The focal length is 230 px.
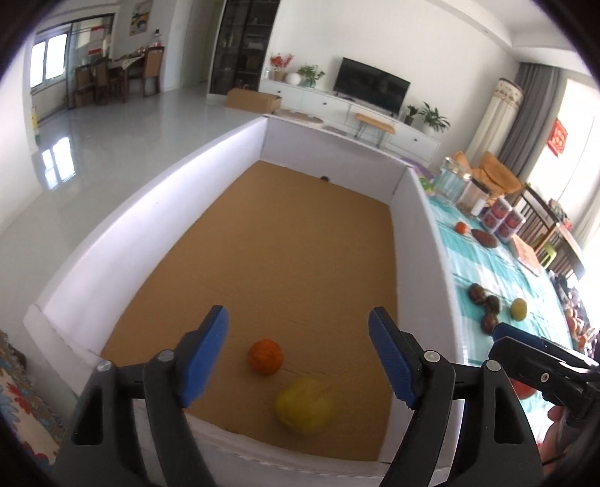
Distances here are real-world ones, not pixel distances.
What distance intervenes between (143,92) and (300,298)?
13.943ft

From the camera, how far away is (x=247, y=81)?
2432 millimetres

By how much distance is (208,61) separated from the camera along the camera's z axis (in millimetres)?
3164

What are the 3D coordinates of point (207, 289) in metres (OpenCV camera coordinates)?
(-0.094, 0.044, 0.228)

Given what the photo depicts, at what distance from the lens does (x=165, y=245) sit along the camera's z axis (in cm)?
23.4

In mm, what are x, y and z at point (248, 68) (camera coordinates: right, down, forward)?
(-631, -2352, 2307)

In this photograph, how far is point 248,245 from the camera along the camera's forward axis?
28.4cm

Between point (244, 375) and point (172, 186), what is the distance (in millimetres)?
195

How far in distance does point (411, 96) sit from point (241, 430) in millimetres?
3170

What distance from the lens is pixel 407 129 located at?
90.69 inches

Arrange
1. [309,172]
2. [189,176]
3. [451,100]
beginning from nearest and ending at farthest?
1. [189,176]
2. [309,172]
3. [451,100]

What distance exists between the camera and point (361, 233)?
35.6cm

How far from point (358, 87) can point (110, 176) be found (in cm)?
276.2

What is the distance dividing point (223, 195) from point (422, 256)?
292mm

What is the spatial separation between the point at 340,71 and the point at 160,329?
306.5 cm

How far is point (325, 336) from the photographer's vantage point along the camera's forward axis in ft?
0.739

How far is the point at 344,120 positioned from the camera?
246.3 cm

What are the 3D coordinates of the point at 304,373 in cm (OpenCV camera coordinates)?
(0.7, 11.7, 19.3)

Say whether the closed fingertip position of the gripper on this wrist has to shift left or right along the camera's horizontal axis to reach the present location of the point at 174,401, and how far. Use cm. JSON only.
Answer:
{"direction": "left", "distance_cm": 3.6}

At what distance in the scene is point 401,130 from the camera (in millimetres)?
2334

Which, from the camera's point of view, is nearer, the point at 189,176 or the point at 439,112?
the point at 189,176

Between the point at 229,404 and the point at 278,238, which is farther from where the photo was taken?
the point at 278,238

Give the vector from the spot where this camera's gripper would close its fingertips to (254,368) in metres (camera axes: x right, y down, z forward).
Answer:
(-0.037, 0.070, 0.049)

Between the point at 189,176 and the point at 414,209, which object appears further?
the point at 414,209

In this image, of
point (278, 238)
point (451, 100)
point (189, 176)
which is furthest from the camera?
point (451, 100)

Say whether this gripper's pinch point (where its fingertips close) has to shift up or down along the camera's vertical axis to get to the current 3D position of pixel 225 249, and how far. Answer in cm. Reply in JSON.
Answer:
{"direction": "up", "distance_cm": 3.3}

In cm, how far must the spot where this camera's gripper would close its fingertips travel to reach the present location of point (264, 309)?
10.9
